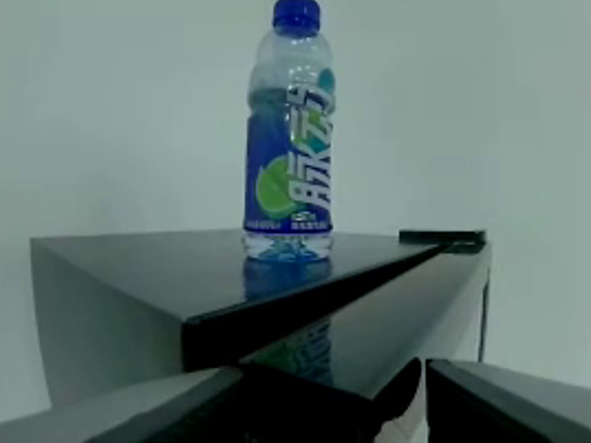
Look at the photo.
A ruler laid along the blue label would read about 4.1 in.
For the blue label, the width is 2.3 in.
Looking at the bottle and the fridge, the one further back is the bottle.
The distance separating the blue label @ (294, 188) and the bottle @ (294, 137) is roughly 1.4 in.
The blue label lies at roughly 9.0 in from the camera.
